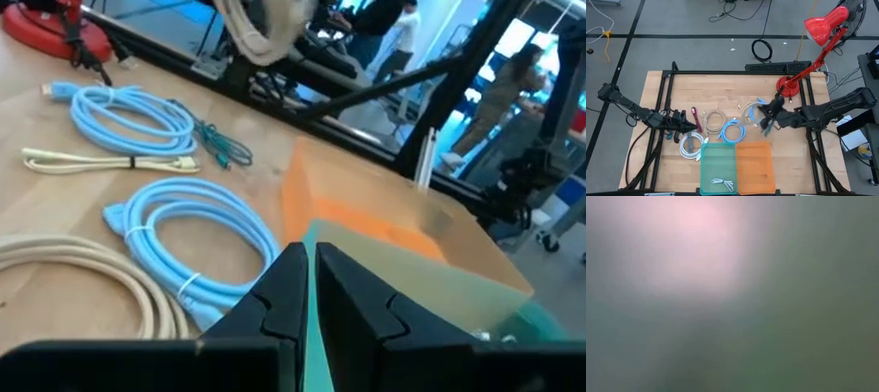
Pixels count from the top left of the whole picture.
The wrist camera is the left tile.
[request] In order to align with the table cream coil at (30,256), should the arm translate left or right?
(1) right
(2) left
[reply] (2)
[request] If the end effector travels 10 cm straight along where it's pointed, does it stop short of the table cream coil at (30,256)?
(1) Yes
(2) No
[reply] (1)
